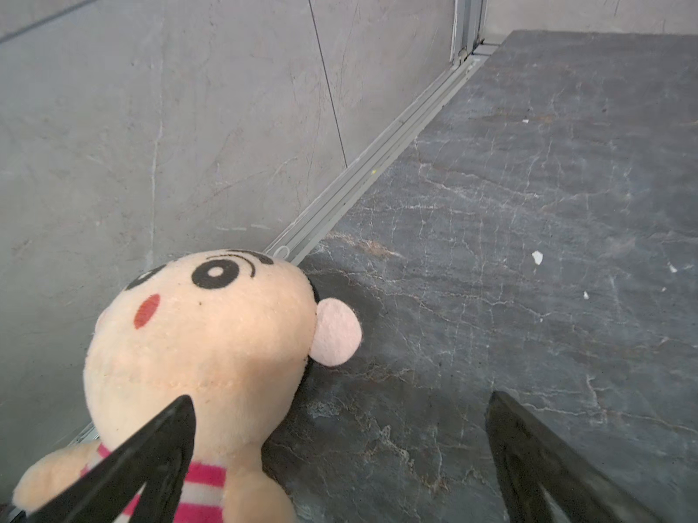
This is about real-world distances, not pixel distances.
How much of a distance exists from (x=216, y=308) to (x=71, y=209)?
0.145m

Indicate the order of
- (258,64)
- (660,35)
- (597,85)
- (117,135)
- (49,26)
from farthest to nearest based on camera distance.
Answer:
(660,35)
(597,85)
(258,64)
(117,135)
(49,26)

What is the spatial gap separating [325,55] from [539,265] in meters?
0.254

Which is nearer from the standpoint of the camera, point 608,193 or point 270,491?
point 270,491

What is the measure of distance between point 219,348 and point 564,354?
182 millimetres

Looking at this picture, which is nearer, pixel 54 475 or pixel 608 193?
pixel 54 475

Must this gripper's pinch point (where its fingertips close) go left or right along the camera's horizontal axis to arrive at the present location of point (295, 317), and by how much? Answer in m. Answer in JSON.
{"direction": "left", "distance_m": 0.023}

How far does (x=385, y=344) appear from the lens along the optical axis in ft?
0.631

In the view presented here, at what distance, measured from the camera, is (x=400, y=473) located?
0.508ft

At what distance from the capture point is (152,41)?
0.178m

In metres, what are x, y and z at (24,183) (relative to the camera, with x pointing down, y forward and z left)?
(-0.043, 0.164, 0.190)

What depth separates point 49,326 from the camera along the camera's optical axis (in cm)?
20.5

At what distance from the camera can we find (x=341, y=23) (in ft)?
0.905

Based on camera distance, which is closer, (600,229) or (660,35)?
(600,229)

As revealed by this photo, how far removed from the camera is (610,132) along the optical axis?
0.253m

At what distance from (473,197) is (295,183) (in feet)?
0.588

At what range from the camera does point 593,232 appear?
0.206 m

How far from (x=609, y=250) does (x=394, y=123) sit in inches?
11.07

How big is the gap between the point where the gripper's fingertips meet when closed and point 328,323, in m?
0.057

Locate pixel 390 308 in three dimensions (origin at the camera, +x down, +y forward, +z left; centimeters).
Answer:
(3.0, 20.5, -2.8)

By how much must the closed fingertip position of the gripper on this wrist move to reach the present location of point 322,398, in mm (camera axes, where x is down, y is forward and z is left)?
(31, 85, 14)

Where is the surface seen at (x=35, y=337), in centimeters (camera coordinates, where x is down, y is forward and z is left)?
(5.0, 20.1, 22.1)

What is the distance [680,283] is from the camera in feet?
0.583

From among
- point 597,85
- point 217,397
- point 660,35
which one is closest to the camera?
point 217,397

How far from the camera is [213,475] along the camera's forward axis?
0.121 m

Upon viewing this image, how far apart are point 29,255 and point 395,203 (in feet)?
0.855

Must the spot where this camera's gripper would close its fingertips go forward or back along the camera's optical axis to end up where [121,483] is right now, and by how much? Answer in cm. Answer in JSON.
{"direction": "back", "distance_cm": 3.1}
